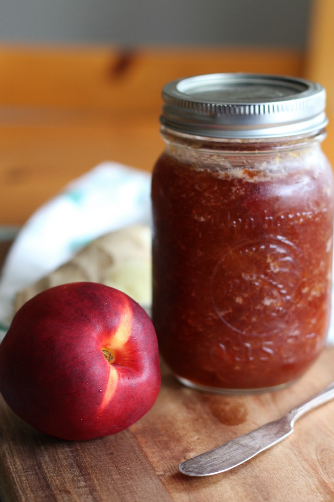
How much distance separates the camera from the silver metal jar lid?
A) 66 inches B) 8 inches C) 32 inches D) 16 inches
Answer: D
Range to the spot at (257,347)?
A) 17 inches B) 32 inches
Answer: A
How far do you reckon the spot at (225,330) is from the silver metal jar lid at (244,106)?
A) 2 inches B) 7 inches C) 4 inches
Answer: C
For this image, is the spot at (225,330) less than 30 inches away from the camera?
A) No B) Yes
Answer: B
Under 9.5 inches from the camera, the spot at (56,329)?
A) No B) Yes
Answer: A
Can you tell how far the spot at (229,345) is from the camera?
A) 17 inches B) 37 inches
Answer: A
